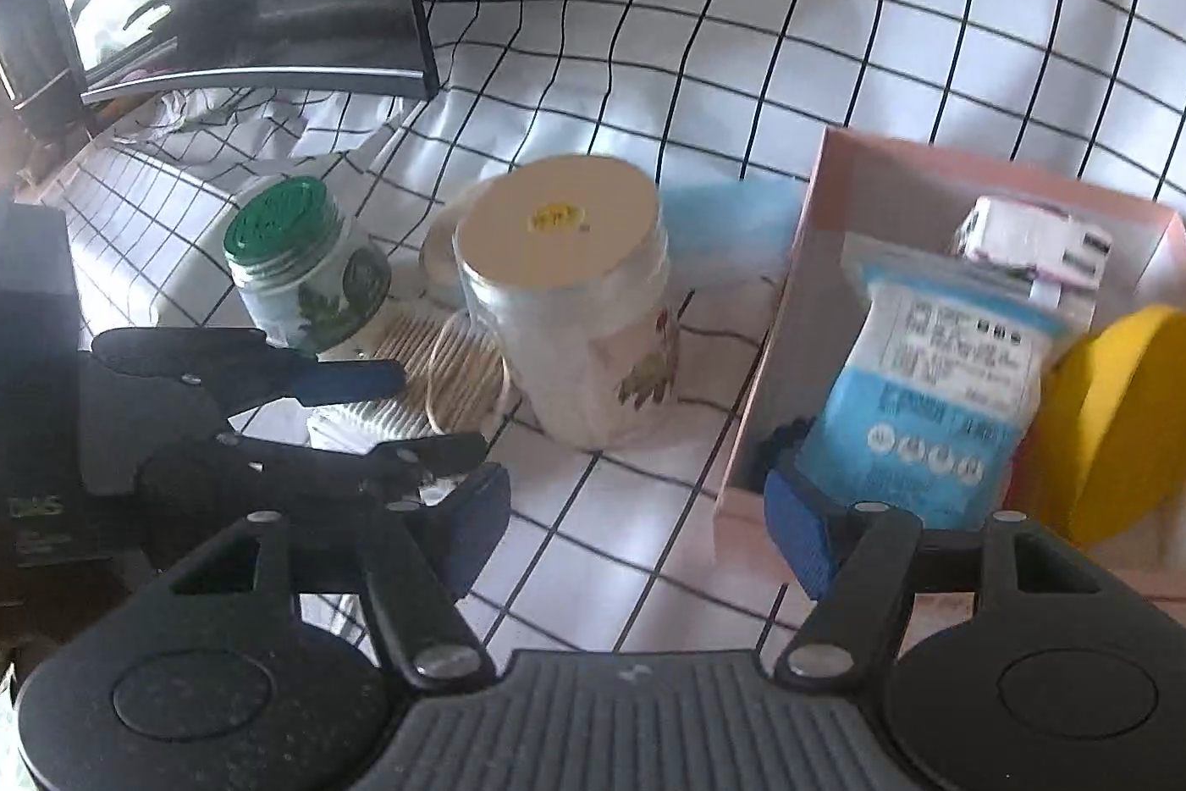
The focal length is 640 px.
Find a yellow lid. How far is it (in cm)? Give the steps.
Position in the image: (564, 220)
Edges: (456, 243), (658, 202)
Size in pixels = sqrt((658 - 456)**2 + (243 - 202)**2) = 206 px
Physical size ~ 7.0 cm
Distance from the camera = focal length * physical size / size in pixels = 640 * 7.0 / 206 = 21.7 cm
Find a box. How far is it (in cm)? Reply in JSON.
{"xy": [912, 193], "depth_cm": 27.9}
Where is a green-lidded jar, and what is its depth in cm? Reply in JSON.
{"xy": [310, 273], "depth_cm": 27.9}
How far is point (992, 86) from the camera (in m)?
0.267
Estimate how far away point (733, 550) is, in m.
0.195
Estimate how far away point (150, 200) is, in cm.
40.6
